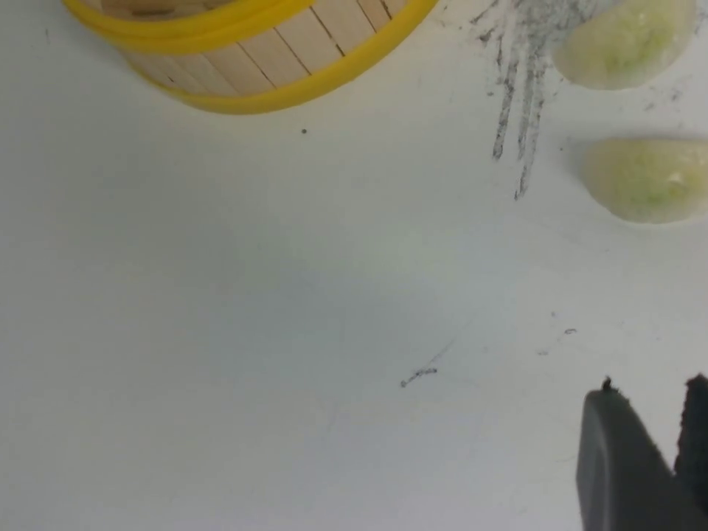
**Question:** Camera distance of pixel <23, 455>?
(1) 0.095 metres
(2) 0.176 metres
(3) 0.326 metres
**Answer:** (3) 0.326 metres

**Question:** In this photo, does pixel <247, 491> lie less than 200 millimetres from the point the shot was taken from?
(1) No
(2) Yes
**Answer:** (1) No

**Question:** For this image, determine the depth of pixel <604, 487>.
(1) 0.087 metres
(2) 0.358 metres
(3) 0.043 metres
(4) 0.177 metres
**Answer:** (1) 0.087 metres

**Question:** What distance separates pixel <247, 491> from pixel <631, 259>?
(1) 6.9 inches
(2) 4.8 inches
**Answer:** (1) 6.9 inches

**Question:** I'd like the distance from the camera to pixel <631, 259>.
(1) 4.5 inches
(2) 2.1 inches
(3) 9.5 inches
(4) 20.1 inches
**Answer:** (3) 9.5 inches

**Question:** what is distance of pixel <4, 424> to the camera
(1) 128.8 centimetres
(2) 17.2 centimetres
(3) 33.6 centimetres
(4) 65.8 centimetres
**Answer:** (3) 33.6 centimetres

